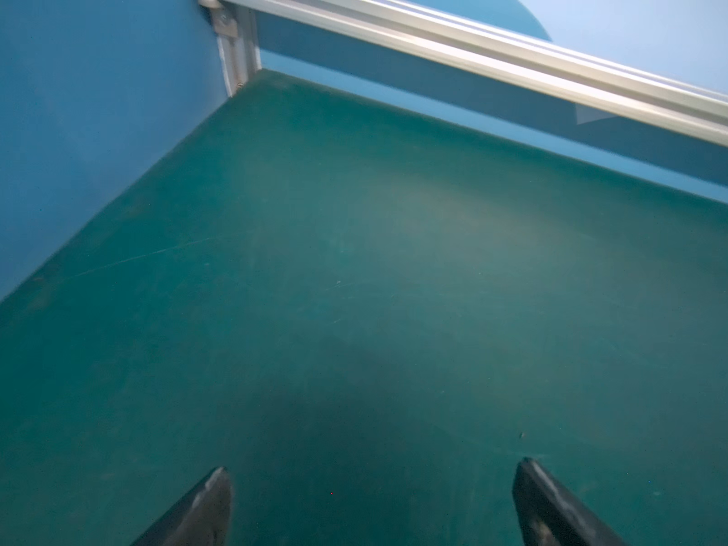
[request] the depth at pixel (308,88)?
[reply] The depth is 14.9 inches.
[request] How far away from the viewer does pixel (602,60) sit?
[reply] About 11.9 inches from the camera.
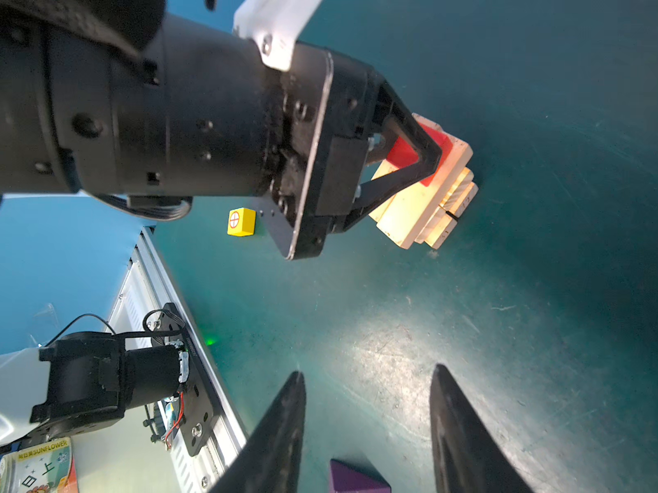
[request] the depth at pixel (649,278)?
[reply] The depth is 5.2 inches.
[request] How far away from the viewer does pixel (322,148) sit?
[reply] About 3.1 inches from the camera.
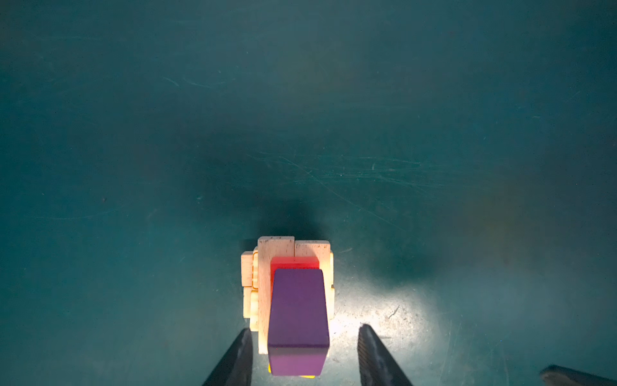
[request] the depth at pixel (538,366)?
[reply] The depth is 7.8 inches.
[request] How far away from the viewer does pixel (56,107) sit?
[reply] About 6.9 inches from the camera.
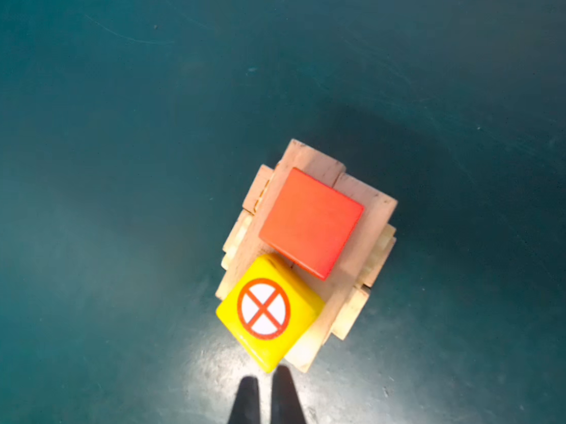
[request] the depth at pixel (280,55)?
[reply] The depth is 7.8 inches.
[request] How far away from the viewer does pixel (515,230) sit?
[reply] About 6.5 inches from the camera.
